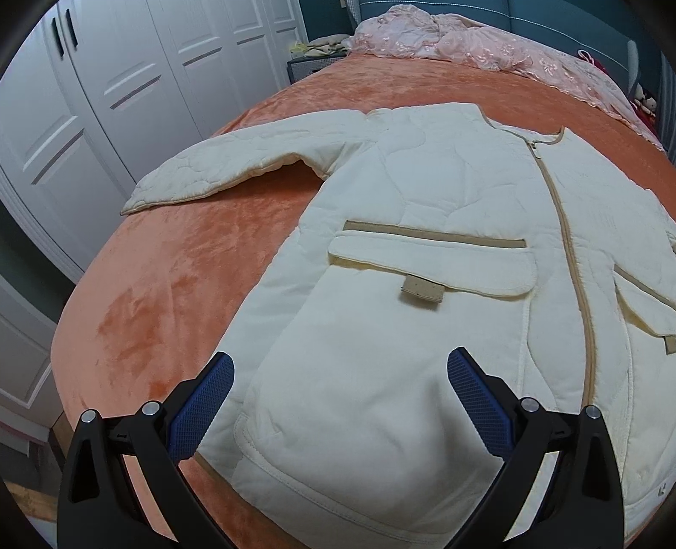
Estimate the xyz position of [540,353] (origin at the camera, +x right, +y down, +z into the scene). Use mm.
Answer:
(125, 49, 120)

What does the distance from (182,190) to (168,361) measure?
0.804 ft

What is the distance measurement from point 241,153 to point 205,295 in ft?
0.71

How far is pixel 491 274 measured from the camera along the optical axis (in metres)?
0.16

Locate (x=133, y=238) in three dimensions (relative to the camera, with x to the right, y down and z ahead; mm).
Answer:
(-289, -50, 284)

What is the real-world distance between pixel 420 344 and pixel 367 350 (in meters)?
0.03

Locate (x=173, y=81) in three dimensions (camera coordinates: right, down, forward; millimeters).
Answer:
(-692, -809, 705)

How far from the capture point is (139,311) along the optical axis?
206 mm

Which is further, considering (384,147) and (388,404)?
(384,147)

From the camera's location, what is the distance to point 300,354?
0.15 metres

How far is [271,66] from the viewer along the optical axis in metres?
1.19

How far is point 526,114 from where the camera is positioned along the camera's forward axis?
379 mm

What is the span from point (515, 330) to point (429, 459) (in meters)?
0.09

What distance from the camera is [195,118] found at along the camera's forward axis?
89.7 centimetres

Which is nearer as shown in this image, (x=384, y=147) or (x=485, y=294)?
(x=485, y=294)

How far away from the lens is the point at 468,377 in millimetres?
85

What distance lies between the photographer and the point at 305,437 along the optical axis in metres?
0.12

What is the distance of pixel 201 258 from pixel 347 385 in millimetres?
193

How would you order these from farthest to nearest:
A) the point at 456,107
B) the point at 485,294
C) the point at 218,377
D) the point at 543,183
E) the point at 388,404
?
the point at 456,107
the point at 543,183
the point at 485,294
the point at 388,404
the point at 218,377

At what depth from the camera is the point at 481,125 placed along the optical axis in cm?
29.5

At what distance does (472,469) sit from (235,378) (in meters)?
0.14

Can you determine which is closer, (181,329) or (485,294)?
(485,294)

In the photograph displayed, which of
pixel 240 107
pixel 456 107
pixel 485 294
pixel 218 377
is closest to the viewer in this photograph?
pixel 218 377
